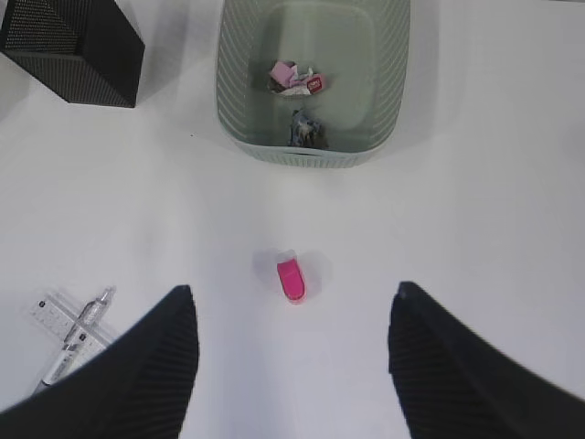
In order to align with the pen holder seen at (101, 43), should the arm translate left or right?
Left.
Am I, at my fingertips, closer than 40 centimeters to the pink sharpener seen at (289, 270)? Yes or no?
Yes.
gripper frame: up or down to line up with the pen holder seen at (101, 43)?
Up.
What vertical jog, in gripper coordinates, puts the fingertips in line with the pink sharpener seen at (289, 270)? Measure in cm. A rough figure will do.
14 centimeters down.
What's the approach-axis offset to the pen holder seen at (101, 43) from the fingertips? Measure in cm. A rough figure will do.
31 centimeters.
